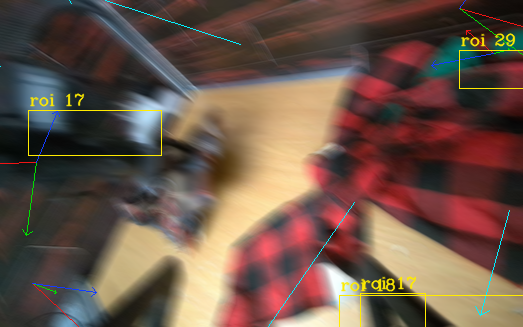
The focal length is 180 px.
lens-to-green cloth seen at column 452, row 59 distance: 28 cm
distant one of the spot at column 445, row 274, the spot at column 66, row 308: the spot at column 66, row 308
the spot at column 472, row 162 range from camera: 21 cm
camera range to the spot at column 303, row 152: 38 cm
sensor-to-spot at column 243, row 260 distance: 34 cm
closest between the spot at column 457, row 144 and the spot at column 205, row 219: the spot at column 457, row 144
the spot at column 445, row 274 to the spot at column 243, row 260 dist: 29 cm
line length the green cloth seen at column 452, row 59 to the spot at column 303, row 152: 27 cm
